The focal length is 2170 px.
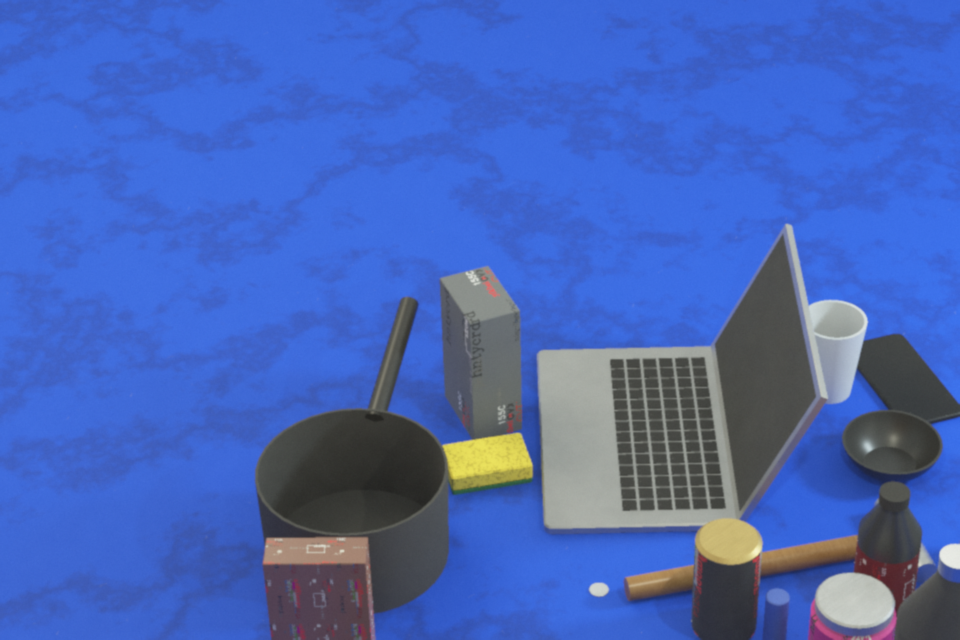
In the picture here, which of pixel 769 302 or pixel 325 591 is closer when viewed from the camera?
pixel 325 591

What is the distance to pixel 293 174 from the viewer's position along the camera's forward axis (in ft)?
9.525

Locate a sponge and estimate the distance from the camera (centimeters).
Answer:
(488, 463), 238.4 centimeters

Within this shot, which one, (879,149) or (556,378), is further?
(879,149)

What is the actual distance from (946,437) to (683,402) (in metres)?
0.297

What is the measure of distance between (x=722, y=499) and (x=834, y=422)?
19.9cm

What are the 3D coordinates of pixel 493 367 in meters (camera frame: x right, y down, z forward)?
(0.015, 0.052, 2.398)

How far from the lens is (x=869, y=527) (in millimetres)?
2139

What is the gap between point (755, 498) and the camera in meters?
2.296

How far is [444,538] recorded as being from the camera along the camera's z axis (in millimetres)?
2267

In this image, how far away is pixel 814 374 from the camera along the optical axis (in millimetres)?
2247

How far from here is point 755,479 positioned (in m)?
2.305

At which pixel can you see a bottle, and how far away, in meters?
(890,542), 2.127 meters

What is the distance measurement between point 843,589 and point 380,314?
30.60 inches

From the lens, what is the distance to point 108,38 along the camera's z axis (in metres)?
3.208

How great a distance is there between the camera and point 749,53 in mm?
3127

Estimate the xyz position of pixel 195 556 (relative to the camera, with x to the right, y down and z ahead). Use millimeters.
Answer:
(-303, 252, 2315)

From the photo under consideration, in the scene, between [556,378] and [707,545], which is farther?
[556,378]

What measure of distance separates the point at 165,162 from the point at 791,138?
847mm
